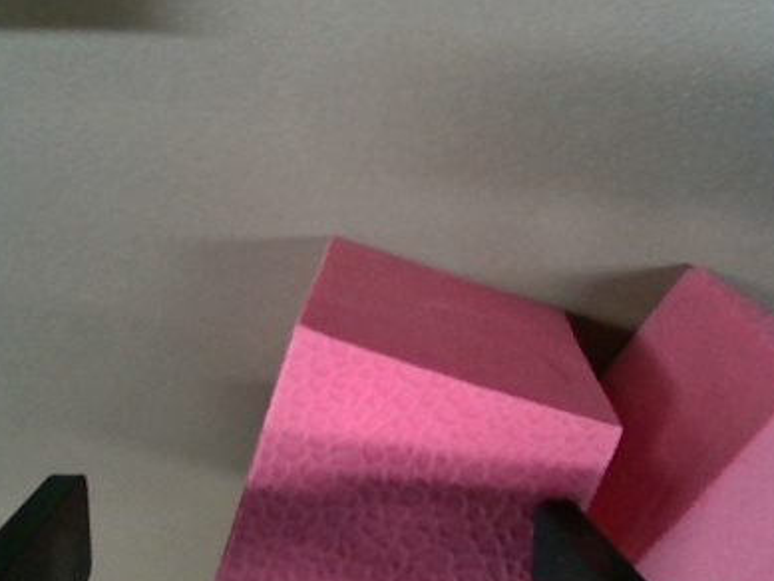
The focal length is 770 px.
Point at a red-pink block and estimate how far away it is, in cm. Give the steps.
Location: (440, 404)
Edge pixels: (267, 418), (534, 504)
Size in pixels = √((534 - 267)² + (504 - 418)²) = 281 px
Actual size ≈ 5.0 cm
Distance = focal length · actual size / size in pixels = 770 · 5.0 / 281 = 13.7 cm
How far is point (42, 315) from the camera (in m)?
0.203
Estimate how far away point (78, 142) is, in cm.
18.8
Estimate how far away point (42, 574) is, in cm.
12.9
